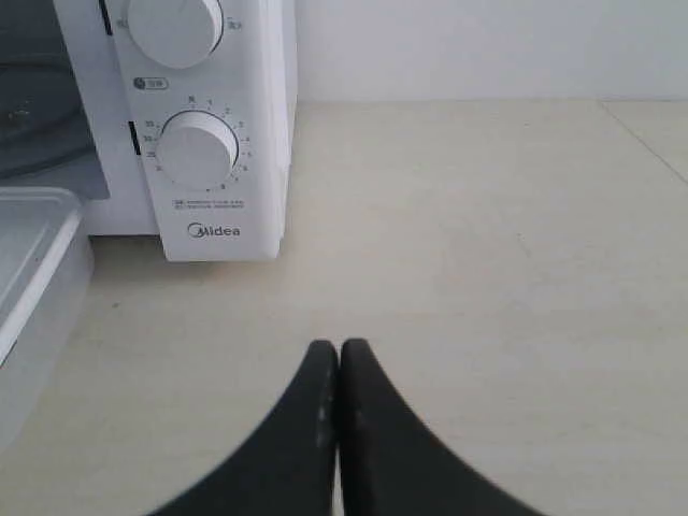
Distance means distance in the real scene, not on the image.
Euclidean the point at (333, 103)–the point at (591, 356) ... 44 centimetres
depth reading for the point at (186, 301) ... 38 centimetres
closer to camera (the point at (111, 58) vs the point at (548, 159)) ... the point at (111, 58)
